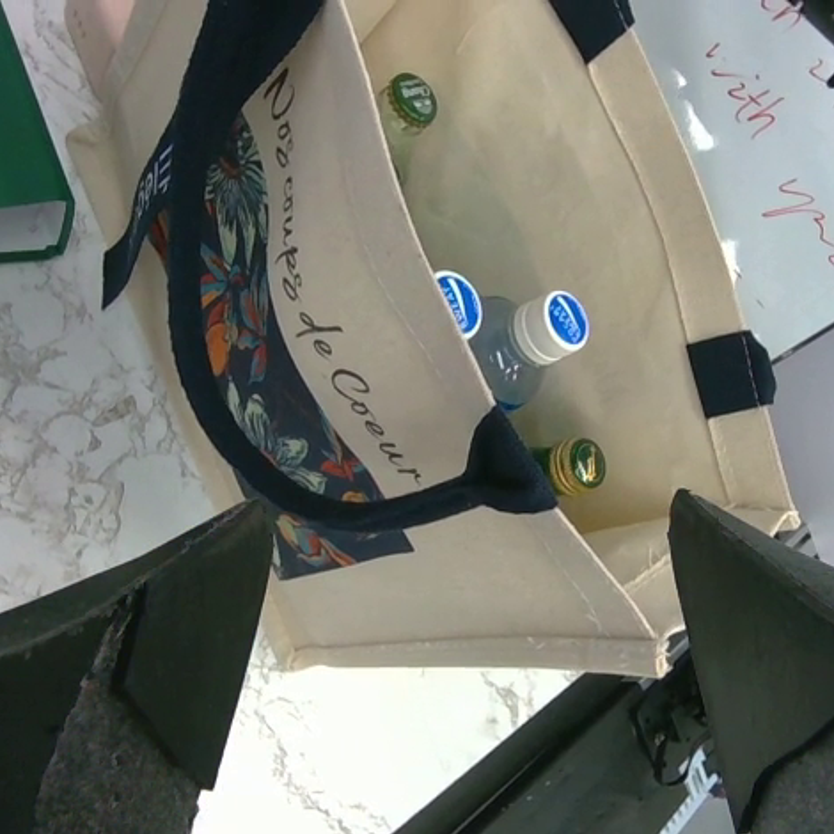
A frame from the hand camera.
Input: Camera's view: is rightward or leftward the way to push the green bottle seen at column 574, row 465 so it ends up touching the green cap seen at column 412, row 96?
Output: leftward
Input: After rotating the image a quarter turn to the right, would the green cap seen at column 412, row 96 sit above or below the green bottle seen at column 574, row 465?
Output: above
